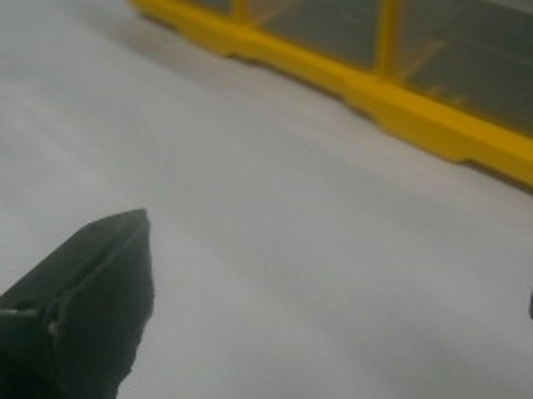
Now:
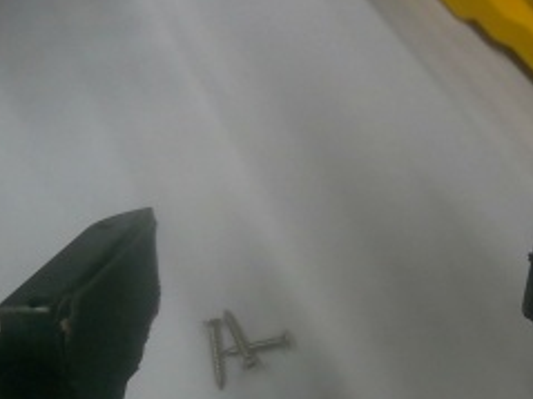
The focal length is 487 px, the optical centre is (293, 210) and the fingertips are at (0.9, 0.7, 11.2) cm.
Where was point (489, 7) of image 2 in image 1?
[231, 38]
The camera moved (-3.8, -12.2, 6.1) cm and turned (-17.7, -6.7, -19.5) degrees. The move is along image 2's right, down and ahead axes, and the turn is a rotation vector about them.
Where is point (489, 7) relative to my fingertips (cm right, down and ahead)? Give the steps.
Same point in image 1: (231, 38)
Lens distortion: small
Corrected for the turn = (231, 38) rotated by (17.7, 6.7, 19.5) degrees = (382, -159)
Shift in y = -159 - 7 = -166 px
Pixels from centre = -159 - 210 = -369 px
Depth = (focal length * move down - pixels from centre * move ahead) / shift = (487 * (-12.2) - (-369) * 6.1) / (-166) = (-5941.4 - (-2250.9)) / (-166) = -3690.5 / (-166) = 22.2 cm
Right of the camera ≈ 9.0 cm
Down from the camera ≈ -9.4 cm
Offset = (right, down, depth) - fingertips = (9.0, -9.4, 22.2) - (0.9, 0.7, 11.2) = (8.1, -10.1, 11.0) cm
Would the fingertips close on that exact spot? no
